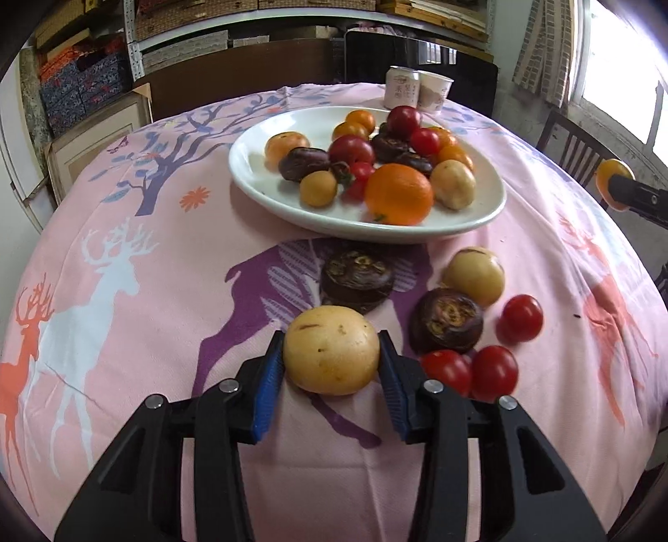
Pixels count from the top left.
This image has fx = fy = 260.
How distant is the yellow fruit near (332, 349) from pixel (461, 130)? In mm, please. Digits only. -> 446
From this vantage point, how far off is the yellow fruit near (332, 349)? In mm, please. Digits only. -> 96
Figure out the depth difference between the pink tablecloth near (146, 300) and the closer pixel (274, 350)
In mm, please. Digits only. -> 41
